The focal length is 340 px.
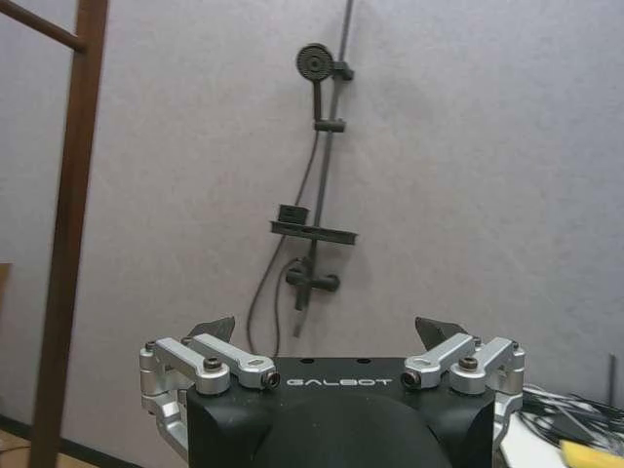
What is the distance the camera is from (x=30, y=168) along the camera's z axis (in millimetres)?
1485

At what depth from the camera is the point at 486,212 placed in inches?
39.90

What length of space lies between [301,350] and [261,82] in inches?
37.54

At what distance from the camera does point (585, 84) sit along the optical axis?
0.96 m

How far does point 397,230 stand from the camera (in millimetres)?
1077

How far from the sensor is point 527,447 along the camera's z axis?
68.0 cm

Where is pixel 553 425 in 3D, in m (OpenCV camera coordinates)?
(0.537, 0.456, 0.749)

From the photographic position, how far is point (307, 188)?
1.15 m

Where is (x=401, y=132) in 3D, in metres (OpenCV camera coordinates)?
(0.289, -0.286, 1.087)

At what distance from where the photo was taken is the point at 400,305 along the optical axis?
3.492 feet

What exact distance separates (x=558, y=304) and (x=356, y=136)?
777 mm

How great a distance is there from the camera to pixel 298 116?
1.18 meters

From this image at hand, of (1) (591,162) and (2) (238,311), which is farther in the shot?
(2) (238,311)

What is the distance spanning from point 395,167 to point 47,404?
1.01 m

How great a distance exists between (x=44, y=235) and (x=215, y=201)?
31.98 inches

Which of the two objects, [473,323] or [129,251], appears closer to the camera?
[473,323]

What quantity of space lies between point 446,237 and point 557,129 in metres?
0.44

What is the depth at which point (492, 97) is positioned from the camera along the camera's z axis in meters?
1.02

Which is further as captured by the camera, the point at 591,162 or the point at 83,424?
the point at 83,424

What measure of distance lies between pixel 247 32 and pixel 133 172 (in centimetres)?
69.5

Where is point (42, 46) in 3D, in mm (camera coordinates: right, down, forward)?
(-1217, -789, 1522)
